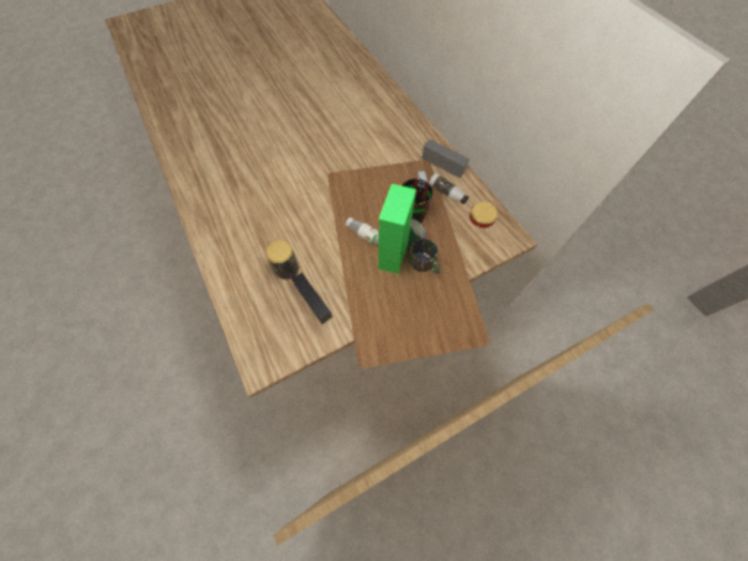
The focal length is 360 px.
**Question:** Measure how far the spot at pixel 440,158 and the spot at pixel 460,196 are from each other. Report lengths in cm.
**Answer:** 16.6

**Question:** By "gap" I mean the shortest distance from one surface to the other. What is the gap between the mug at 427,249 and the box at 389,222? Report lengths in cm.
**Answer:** 1.7

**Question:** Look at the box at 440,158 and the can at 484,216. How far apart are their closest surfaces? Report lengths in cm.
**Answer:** 13.3

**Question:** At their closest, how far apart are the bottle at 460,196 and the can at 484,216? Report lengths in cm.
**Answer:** 3.1

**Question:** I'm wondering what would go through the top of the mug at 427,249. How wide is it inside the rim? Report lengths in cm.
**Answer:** 7.4

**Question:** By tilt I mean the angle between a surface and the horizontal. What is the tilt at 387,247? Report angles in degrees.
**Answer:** 90

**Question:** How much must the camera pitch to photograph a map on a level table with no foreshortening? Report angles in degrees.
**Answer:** 26

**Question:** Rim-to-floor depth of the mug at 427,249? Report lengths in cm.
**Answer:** 6.9

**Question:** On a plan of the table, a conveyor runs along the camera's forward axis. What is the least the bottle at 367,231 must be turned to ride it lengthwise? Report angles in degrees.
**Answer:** 55

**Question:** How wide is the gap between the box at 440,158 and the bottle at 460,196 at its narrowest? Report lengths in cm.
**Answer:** 5.3

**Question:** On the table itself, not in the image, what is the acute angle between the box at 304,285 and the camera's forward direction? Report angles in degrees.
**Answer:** 36

